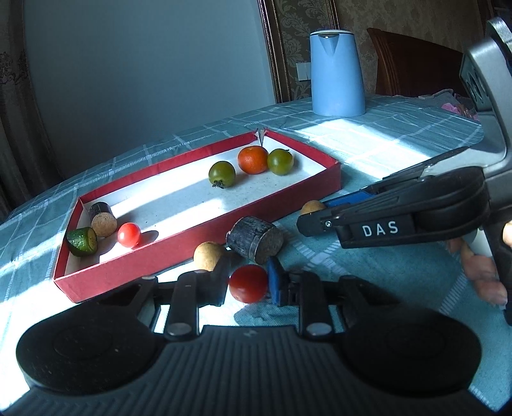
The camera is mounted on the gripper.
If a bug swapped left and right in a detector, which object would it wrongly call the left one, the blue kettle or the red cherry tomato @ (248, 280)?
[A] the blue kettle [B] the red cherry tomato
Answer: A
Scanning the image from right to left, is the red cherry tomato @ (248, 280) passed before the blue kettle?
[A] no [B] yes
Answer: A
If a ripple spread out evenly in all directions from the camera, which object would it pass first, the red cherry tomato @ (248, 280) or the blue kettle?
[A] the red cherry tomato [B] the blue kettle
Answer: A
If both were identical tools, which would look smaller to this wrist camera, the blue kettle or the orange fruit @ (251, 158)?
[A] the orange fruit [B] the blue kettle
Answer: B
